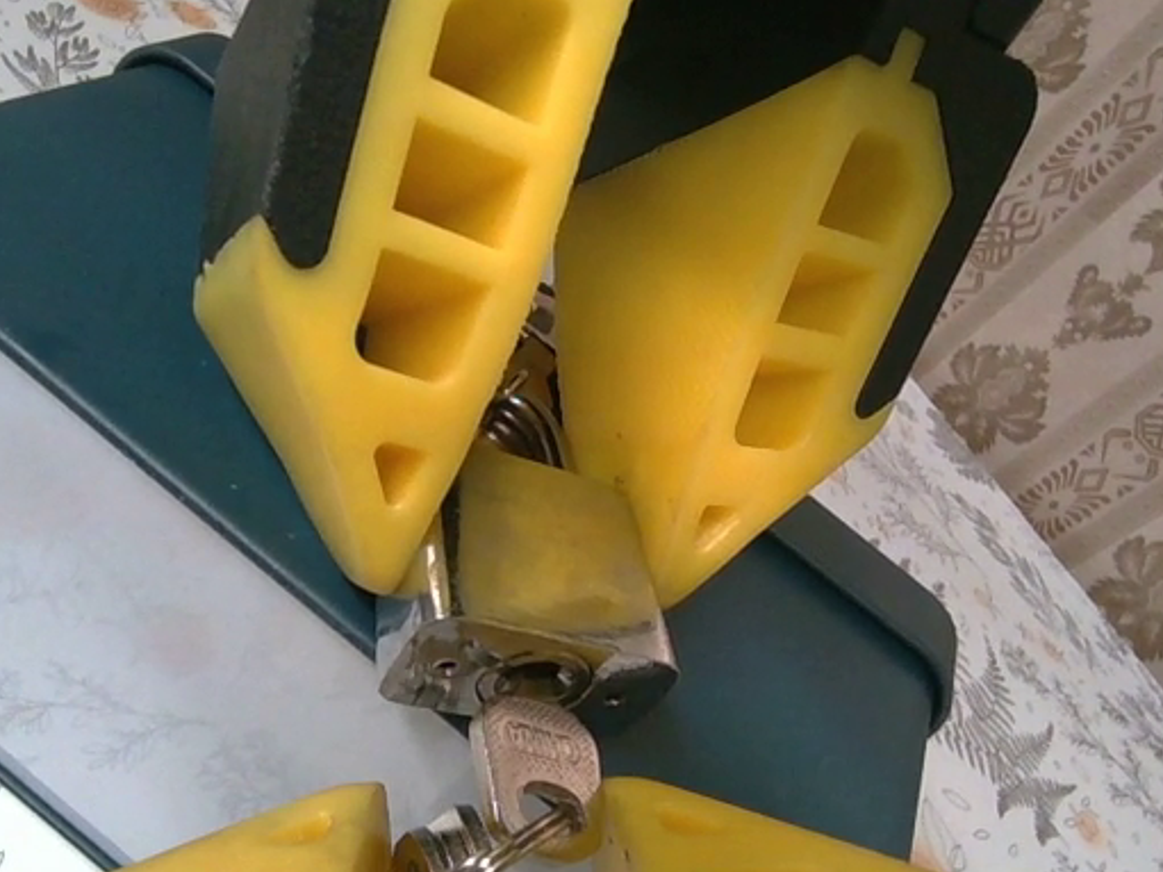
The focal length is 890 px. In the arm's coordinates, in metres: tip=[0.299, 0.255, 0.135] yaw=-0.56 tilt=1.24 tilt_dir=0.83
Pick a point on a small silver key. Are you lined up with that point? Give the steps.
Small silver key: at (535, 752)
Going straight down, the gripper lands at: (495, 823)
Error right in the picture: about -0.002 m
Error up in the picture: about 0.002 m
Picture right, in the arm's axes = (cos(yaw), sin(yaw)) = (cos(-0.56), sin(-0.56)) = (0.847, -0.531)
Picture up, in the arm's axes = (-sin(yaw), cos(yaw)) = (0.531, 0.847)
Move = error right * picture right + error up * picture up = -0.002 * (0.847, -0.531) + 0.002 * (0.531, 0.847) = (-0.001, 0.003) m
New position = tip + move = (0.299, 0.255) + (-0.001, 0.003) = (0.298, 0.258) m
Distance to move = sqrt((-0.001)^2 + 0.003^2) = 0.003 m
Lined up (within 0.02 m)? 0.003 < 0.02, so yes
